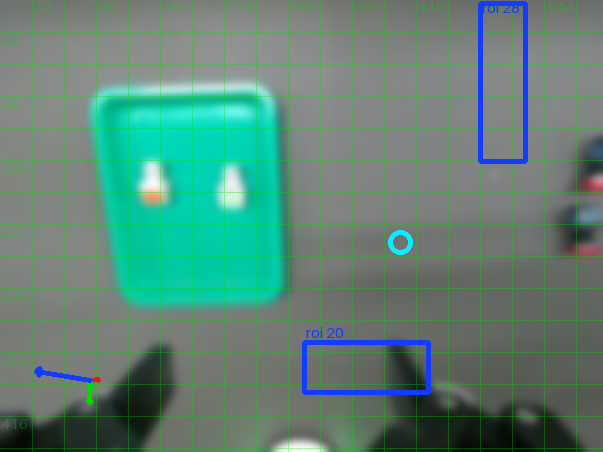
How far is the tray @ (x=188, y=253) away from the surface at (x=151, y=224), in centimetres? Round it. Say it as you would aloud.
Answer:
Seven centimetres.
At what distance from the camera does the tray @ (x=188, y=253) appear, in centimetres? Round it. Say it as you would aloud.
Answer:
Fifty-nine centimetres.
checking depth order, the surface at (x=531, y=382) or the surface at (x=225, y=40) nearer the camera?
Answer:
The surface at (x=225, y=40).
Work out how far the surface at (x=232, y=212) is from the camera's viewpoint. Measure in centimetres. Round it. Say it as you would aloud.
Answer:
Fifty-seven centimetres.
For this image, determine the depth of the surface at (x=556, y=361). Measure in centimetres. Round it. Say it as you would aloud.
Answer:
Sixty-four centimetres.
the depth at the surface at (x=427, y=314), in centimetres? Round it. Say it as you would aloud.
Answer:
Sixty-two centimetres.
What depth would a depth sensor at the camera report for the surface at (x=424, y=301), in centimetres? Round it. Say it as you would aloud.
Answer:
Sixty-one centimetres.
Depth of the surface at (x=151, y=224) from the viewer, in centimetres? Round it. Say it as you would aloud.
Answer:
Fifty-eight centimetres.
